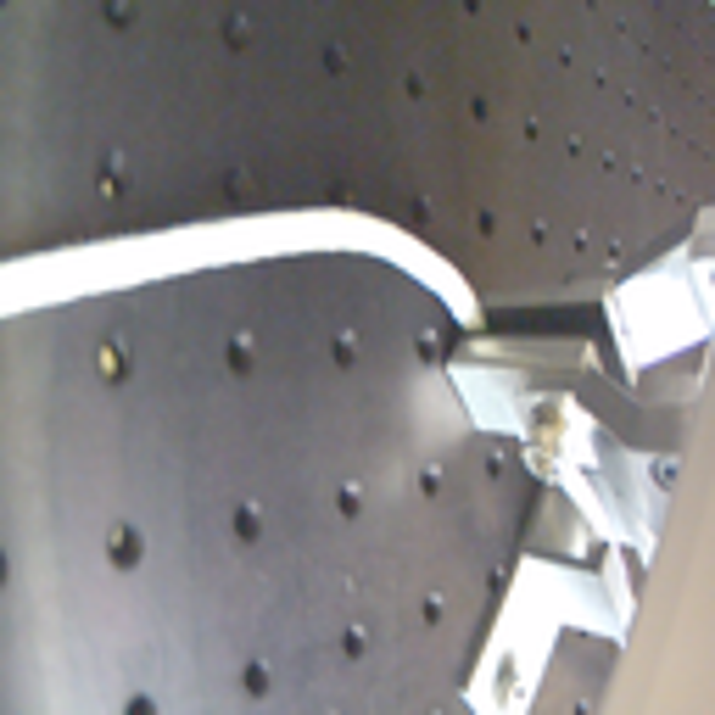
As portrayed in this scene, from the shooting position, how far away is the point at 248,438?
0.113m

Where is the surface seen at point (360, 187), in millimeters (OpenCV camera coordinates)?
(2, -29, 131)

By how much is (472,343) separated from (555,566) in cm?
5.4

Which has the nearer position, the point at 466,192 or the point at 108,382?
the point at 108,382

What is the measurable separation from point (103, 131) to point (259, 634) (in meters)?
0.079

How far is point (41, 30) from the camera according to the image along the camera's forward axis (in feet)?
0.291

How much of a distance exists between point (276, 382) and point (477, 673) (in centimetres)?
8.3

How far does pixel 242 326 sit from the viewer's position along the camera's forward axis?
0.113m

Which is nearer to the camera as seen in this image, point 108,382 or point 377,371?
point 108,382

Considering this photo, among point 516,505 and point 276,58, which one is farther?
point 516,505

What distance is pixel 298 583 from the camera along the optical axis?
119mm

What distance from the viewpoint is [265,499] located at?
0.115 m

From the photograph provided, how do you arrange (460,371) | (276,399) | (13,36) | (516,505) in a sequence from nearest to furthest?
1. (13,36)
2. (276,399)
3. (460,371)
4. (516,505)

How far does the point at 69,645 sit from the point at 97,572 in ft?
0.036

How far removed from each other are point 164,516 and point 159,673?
0.074 feet

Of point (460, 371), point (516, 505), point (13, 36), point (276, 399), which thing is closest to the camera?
point (13, 36)

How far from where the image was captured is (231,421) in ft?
0.363

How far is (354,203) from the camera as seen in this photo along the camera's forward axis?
0.130m

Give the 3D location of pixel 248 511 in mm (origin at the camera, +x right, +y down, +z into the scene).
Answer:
(-21, 23, 114)

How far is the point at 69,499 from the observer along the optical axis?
9.2 cm

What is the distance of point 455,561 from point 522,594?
2.8 cm

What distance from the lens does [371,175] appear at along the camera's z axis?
133 mm

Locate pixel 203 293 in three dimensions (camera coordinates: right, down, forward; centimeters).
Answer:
(-2.8, -0.9, 10.8)
